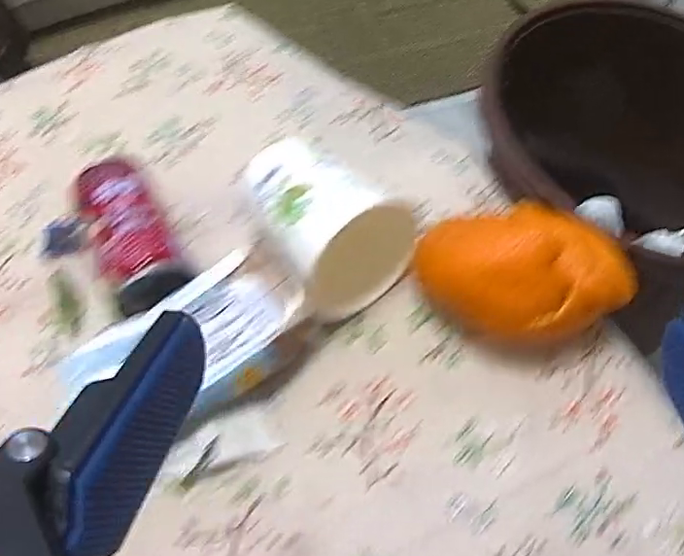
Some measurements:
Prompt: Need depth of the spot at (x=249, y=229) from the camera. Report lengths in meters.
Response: ~0.352 m

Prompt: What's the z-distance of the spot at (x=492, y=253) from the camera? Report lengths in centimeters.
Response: ~27.2 cm

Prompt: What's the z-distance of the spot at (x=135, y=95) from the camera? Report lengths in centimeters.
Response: ~41.1 cm

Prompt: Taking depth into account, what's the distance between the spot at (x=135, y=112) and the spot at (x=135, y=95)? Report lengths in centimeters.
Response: ~1.8 cm

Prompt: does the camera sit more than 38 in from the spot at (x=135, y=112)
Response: No

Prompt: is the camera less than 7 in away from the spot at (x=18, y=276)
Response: No

